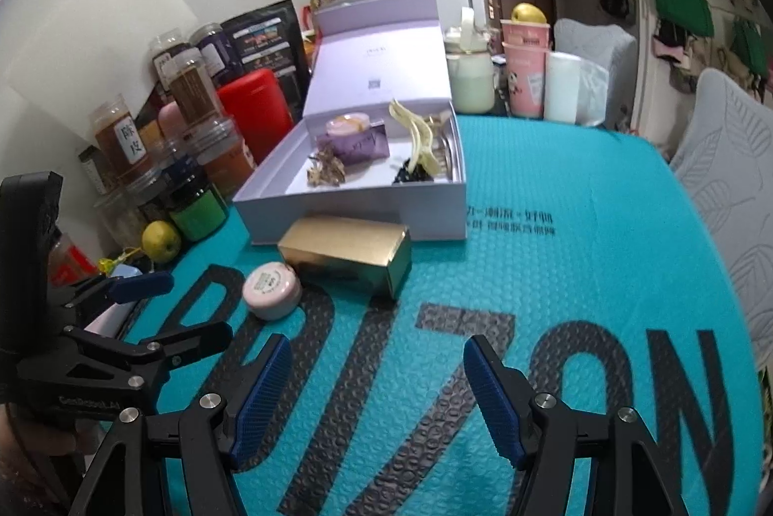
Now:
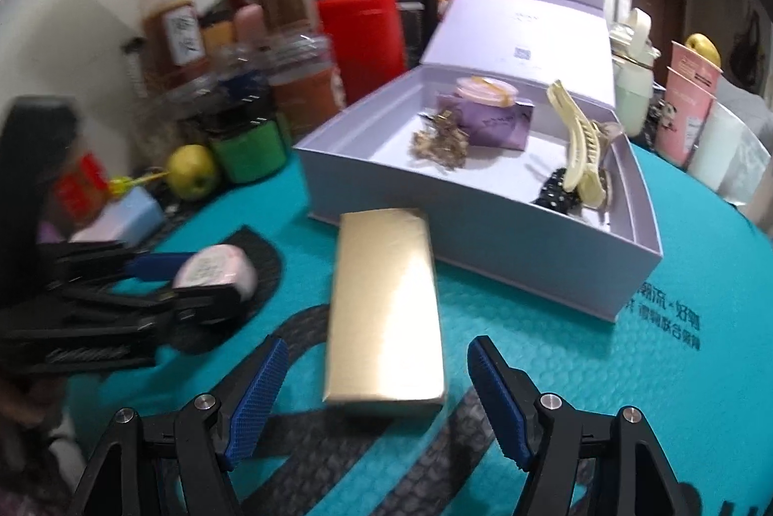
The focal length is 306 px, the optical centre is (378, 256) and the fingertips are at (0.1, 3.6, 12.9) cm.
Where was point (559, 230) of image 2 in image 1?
[408, 195]
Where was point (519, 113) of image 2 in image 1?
[375, 132]
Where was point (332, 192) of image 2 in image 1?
[263, 224]
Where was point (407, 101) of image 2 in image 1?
[299, 147]
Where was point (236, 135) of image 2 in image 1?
[187, 206]
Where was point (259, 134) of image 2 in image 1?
[202, 201]
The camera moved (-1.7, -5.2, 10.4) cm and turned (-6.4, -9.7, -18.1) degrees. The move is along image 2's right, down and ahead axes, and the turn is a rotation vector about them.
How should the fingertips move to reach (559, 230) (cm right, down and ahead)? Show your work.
In image 1: (408, 195)
Lens distortion: too large to triangulate
Depth by eye ≈ 12.7 cm
Right of the camera ≈ 8.7 cm
Down from the camera ≈ -1.3 cm
From the fingertips = (right, down, depth) - fingertips = (8.7, -1.3, 12.7) - (0.1, 3.6, 12.9) = (8.6, -4.9, -0.2) cm
If I closed now, would that point be between the fingertips? no
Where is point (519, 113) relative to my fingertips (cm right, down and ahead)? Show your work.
In image 1: (375, 132)
Lens distortion: too large to triangulate
Depth by eye ≈ 23.1 cm
Right of the camera ≈ 12.7 cm
Down from the camera ≈ -12.8 cm
From the fingertips = (right, down, depth) - fingertips = (12.7, -12.8, 23.1) - (0.1, 3.6, 12.9) = (12.6, -16.4, 10.2) cm
If I closed now, would that point be between the fingertips? no
